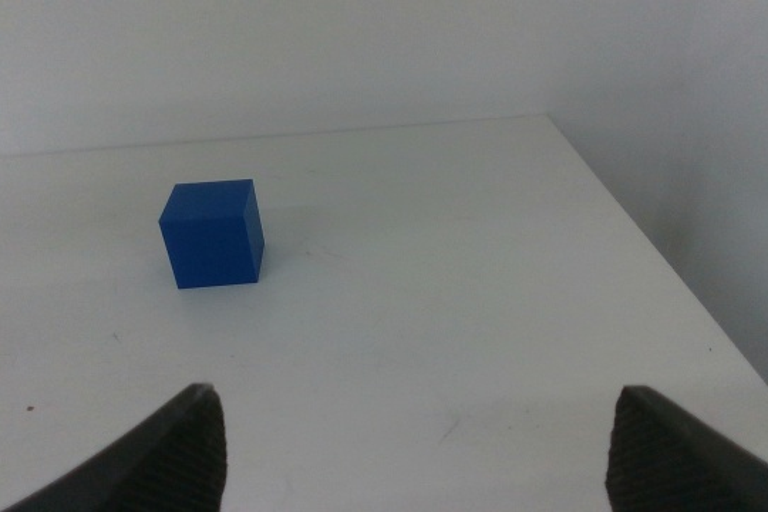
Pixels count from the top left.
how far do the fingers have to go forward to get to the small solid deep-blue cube 26.9 cm
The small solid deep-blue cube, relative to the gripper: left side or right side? left
